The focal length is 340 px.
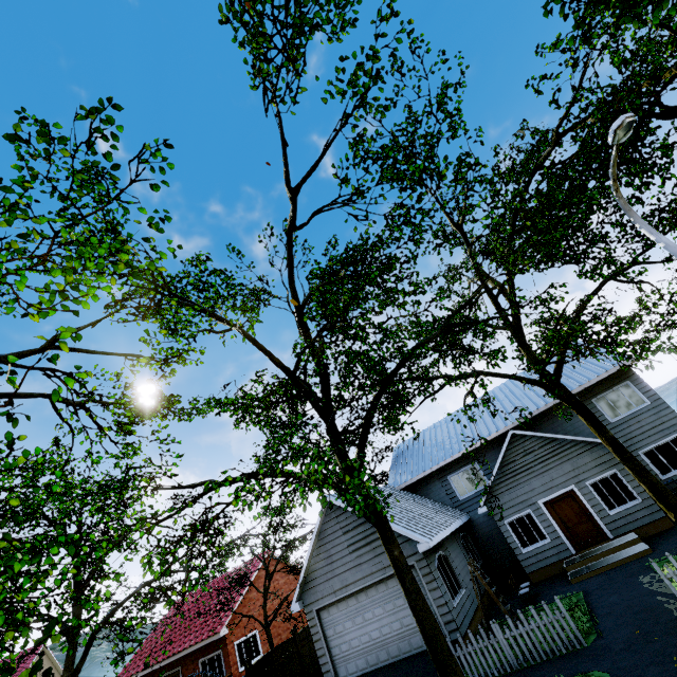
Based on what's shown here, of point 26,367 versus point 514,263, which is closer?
point 26,367

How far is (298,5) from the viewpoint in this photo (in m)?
6.59

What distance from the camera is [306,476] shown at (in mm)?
7039

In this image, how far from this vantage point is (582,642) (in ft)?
29.3

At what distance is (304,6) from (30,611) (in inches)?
497

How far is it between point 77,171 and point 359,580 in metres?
16.2

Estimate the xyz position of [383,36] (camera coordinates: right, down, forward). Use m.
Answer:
(0.86, -5.81, 6.51)

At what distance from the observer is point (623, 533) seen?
46.0ft

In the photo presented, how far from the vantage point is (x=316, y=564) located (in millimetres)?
14922

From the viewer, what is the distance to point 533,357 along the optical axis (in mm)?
13055

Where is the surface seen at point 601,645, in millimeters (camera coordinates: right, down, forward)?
(6631, 7752, 8539)

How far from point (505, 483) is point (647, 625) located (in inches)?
322

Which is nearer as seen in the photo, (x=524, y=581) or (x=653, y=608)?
(x=653, y=608)

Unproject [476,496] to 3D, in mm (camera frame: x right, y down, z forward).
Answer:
(7984, 9147, 19578)

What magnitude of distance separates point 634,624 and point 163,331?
44.1 feet

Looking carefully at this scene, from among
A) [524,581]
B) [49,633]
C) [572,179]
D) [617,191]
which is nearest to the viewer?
[49,633]

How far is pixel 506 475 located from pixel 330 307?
13.8 meters

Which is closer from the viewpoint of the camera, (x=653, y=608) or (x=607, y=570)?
(x=653, y=608)

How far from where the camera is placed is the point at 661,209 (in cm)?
1252

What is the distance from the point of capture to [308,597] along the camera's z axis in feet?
48.1

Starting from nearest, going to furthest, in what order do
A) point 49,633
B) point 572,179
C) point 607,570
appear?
point 49,633
point 572,179
point 607,570

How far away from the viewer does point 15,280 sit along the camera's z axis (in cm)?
398

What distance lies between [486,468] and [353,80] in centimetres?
1994
